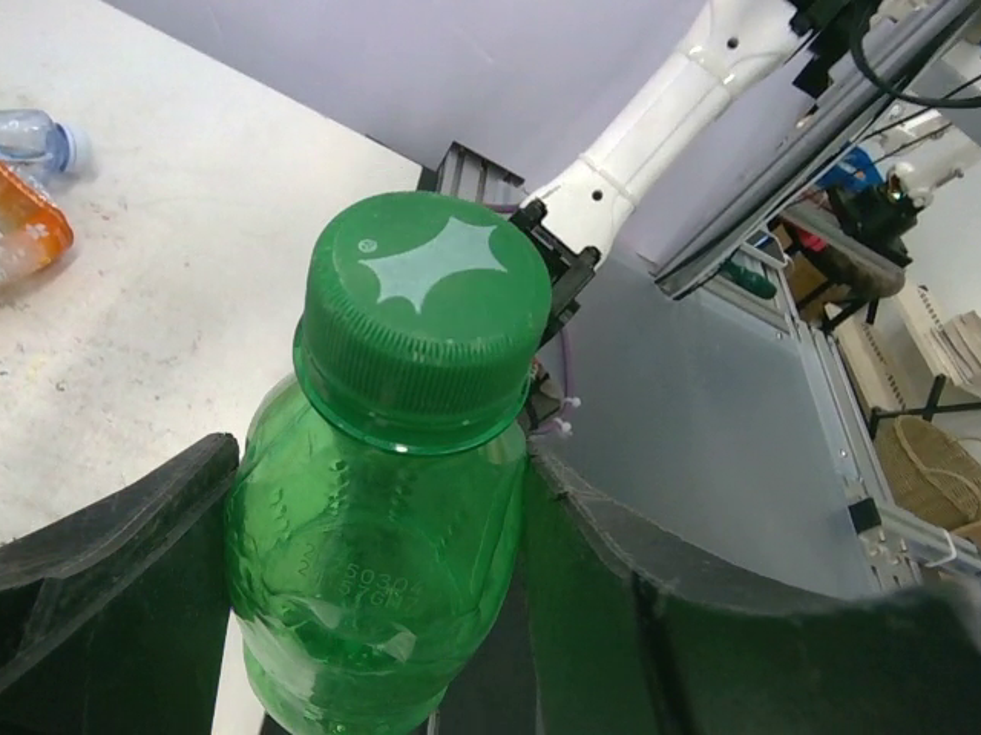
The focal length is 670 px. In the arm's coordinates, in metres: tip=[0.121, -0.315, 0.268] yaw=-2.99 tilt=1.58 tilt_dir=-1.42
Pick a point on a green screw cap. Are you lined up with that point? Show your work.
Green screw cap: pixel (428, 299)
Spot straight below the gripper: (171, 706)
Offset right in the image ≈ -0.025 m (as if seen from straight overhead; perspective puts the point's pixel right of the landing spot)
Offset up in the image ≈ -0.031 m (as if seen from straight overhead; perspective puts the point's pixel above the landing spot)
Image right, in the arm's axes = (cos(yaw), sin(yaw)) = (cos(-2.99), sin(-2.99)) = (-0.989, -0.151)
Image up, in the arm's axes = (-sin(yaw), cos(yaw)) = (0.151, -0.989)
Move = offset right * image right + offset up * image up = -0.025 * (-0.989, -0.151) + (-0.031) * (0.151, -0.989) = (0.020, 0.034) m
New position = tip + move = (0.121, -0.315) + (0.020, 0.034) = (0.141, -0.281) m
Distance to move = sqrt(0.020^2 + 0.034^2) = 0.039 m
Lined up (within 0.02 m)? 0.039 >= 0.02, so no
